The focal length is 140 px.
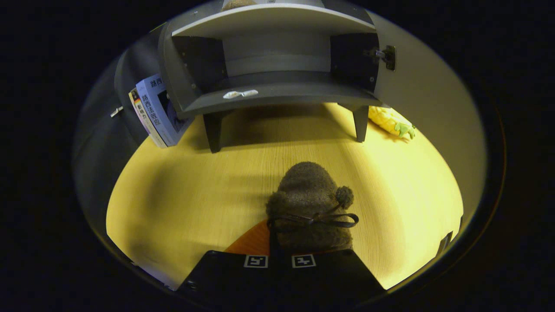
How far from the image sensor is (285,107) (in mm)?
419

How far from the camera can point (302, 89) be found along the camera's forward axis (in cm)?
19.4

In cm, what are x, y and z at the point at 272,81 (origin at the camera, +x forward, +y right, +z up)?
(24.7, -1.8, 18.8)

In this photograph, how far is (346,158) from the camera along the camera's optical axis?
25.3cm

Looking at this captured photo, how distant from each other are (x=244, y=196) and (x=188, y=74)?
0.902ft

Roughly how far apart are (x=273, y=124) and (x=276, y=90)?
15.8cm

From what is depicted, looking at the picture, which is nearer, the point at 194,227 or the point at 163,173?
the point at 194,227

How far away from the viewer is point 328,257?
2.37 inches

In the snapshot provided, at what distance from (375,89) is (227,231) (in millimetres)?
347

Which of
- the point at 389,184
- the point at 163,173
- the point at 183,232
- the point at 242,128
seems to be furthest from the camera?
the point at 242,128

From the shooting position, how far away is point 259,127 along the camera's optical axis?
0.341m

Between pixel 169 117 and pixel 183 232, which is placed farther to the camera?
pixel 169 117

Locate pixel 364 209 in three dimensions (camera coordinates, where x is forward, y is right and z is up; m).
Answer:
(0.176, 0.124, -0.083)

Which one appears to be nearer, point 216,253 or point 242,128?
point 216,253

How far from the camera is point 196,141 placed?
321mm

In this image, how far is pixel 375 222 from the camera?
0.517 ft

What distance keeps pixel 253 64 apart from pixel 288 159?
1.217 feet

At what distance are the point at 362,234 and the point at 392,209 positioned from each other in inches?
3.00

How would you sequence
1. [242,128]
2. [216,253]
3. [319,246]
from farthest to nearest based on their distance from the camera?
1. [242,128]
2. [319,246]
3. [216,253]

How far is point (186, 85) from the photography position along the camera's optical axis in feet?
0.564

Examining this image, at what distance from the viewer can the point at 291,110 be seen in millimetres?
403

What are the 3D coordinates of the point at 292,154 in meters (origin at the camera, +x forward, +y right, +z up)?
(0.268, 0.022, 0.016)

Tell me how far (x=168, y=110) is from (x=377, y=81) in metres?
0.488
